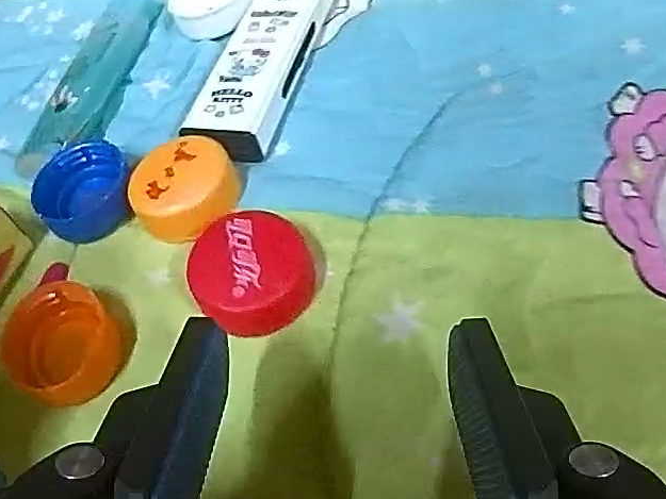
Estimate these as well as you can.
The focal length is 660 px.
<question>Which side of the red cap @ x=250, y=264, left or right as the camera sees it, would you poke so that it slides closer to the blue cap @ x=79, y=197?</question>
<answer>right</answer>
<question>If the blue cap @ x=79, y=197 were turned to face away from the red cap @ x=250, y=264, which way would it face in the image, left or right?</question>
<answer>left</answer>
